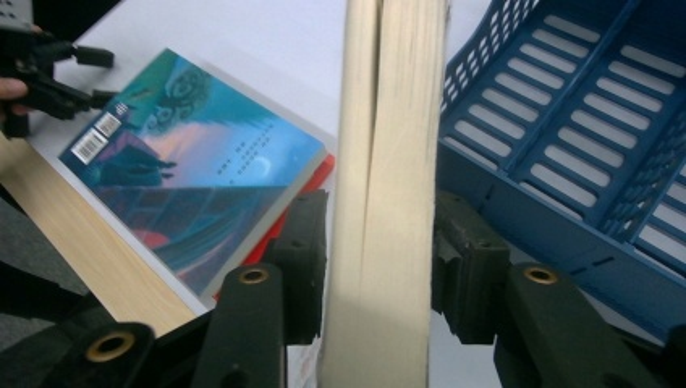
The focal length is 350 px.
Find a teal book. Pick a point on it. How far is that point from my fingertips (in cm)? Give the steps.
Where the fingertips would meet: pixel (370, 221), depth ~ 11.2 cm
Teal book: pixel (193, 162), depth ~ 33.6 cm
Forward = object depth - fingertip depth = 33.6 - 11.2 = 22.4 cm
Right of the fingertips ~ -15.1 cm
Down from the fingertips ~ -4.0 cm
Total distance = sqrt(forward**2 + right**2 + down**2) = sqrt(22.4**2 + (-15.1)**2 + (-4.0)**2) = 27.3 cm
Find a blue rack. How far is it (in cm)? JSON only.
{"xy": [563, 134], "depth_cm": 33.1}
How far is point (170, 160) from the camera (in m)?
0.34
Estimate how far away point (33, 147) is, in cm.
44.1
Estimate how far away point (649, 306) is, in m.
0.23
